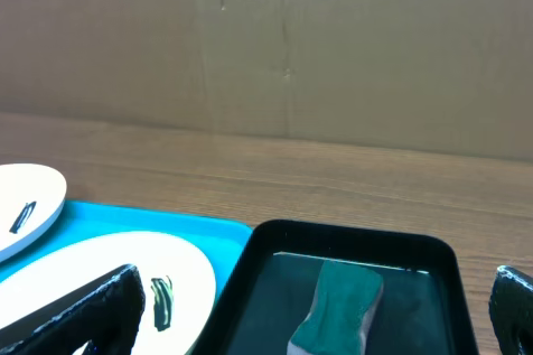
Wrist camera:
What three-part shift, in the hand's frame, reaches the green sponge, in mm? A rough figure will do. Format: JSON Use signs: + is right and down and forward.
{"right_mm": 12, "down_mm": 155, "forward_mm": 111}
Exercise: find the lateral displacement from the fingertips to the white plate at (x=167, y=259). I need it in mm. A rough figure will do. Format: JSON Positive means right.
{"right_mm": -143}
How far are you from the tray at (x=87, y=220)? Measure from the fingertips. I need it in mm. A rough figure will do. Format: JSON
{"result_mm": 423}
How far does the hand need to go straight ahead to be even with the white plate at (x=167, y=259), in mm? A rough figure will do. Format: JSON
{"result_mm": 201}
